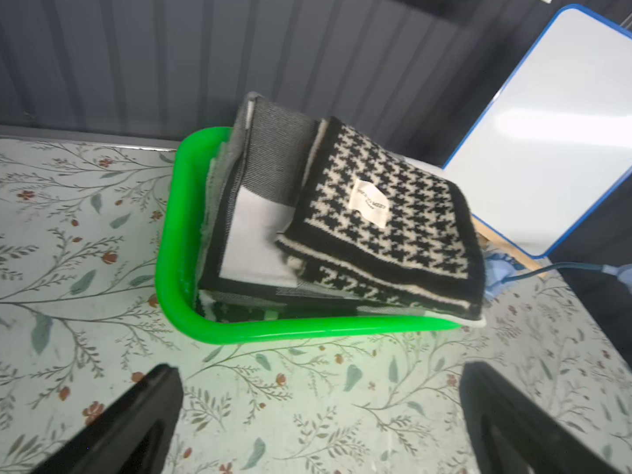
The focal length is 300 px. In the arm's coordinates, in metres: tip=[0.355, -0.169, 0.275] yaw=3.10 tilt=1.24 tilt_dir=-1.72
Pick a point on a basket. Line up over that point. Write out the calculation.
Basket: at (199, 147)
Spot straight below the gripper: (232, 462)
Error right in the picture ≈ -0.105 m
Error up in the picture ≈ 0.277 m
Picture right, in the arm's axes = (cos(yaw), sin(yaw)) = (cos(3.10), sin(3.10)) = (-0.999, 0.042)
Picture up, in the arm's axes = (-sin(yaw), cos(yaw)) = (-0.042, -0.999)
Move = error right × picture right + error up × picture up = -0.105 × (-0.999, 0.042) + 0.277 × (-0.042, -0.999) = (0.093, -0.281) m
Goal = tip + move = (0.355, -0.169) + (0.093, -0.281) = (0.448, -0.450) m
Length of the move = √(0.093² + (-0.281)²) = 0.296 m
Lined up already (within 0.02 m)? 0.296 ≥ 0.02, so no
